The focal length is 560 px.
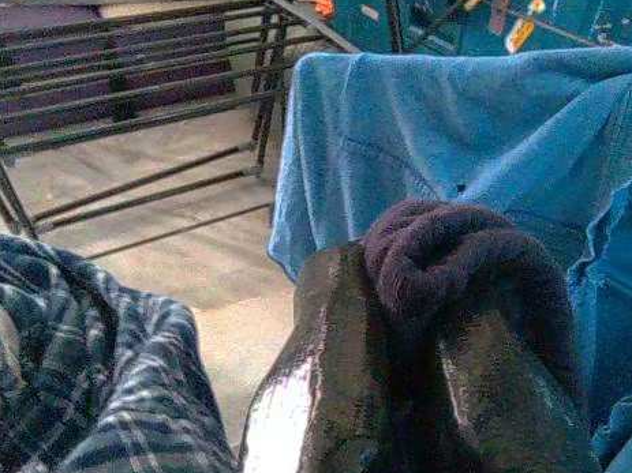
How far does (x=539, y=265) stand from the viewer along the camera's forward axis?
0.08 meters

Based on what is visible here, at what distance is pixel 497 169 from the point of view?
21.4 centimetres

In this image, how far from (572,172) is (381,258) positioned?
0.16 meters

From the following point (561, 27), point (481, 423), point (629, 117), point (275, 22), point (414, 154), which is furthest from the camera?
point (275, 22)

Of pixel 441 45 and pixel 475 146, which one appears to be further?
pixel 441 45

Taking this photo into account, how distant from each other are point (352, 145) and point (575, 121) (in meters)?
0.10

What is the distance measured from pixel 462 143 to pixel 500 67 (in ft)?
0.11

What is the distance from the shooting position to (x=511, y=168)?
20.8 cm

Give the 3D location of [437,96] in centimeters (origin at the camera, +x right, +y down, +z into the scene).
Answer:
(5.2, -6.0, 23.4)

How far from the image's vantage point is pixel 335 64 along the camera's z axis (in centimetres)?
25.9

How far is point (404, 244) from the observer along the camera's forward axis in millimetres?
71

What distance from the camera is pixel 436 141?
23.9 cm

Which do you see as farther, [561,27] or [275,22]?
[275,22]

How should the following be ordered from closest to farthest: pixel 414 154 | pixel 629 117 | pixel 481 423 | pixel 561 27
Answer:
pixel 481 423 → pixel 629 117 → pixel 414 154 → pixel 561 27

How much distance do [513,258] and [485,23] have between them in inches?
29.38

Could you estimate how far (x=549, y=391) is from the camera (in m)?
0.06

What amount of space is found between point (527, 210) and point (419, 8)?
0.68 metres

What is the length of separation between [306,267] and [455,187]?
159 mm

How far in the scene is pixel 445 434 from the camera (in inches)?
2.37

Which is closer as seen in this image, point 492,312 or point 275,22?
point 492,312

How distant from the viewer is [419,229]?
0.07m

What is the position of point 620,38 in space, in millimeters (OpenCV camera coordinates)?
(343, -223, 604)

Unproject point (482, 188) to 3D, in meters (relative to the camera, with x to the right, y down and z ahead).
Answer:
(0.066, -0.019, 0.215)
